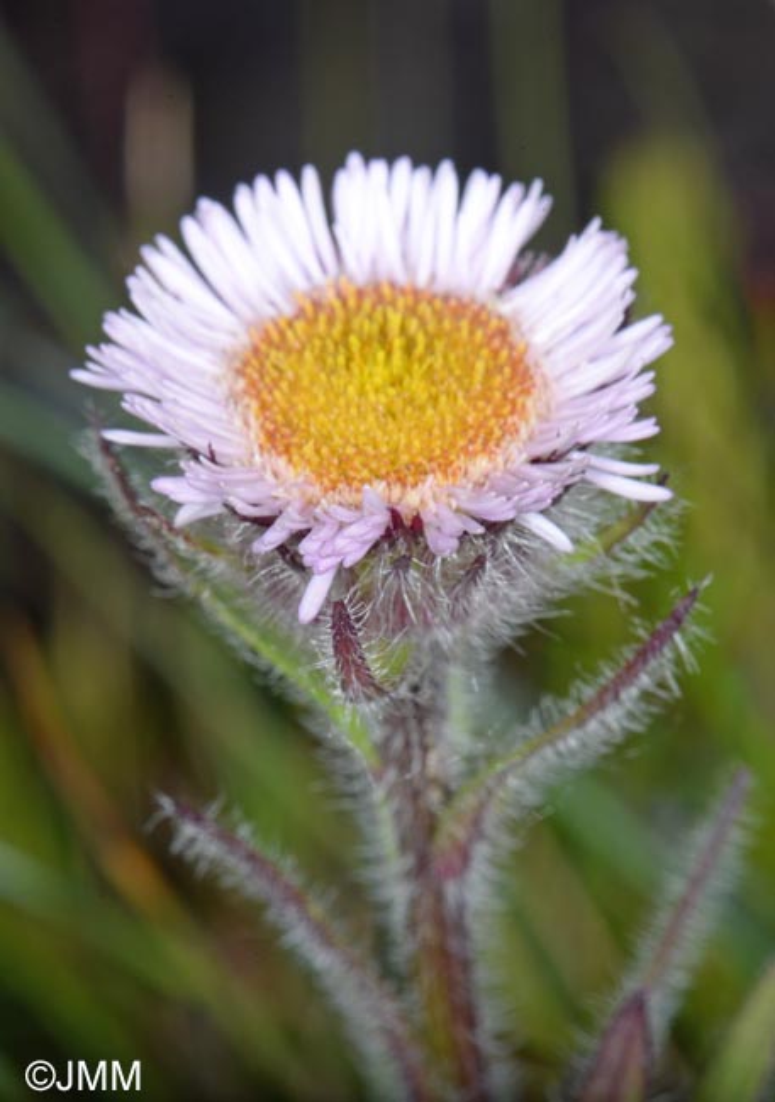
**Question:** Could you tell me how far apart the narrow green leaf at [555, 743] and the flower at [379, 363] really are?
**Answer:** approximately 0.6 in

**Question:** Measure the width of the flower from the image.
**Answer:** approximately 0.9 in

**Question:** How wide is the yellow disc floret, so I know how far to open the claw?
**Answer:** approximately 0.5 in

**Question:** How far should the jaws open to grab the plant stalk?
**Answer:** approximately 0.1 in

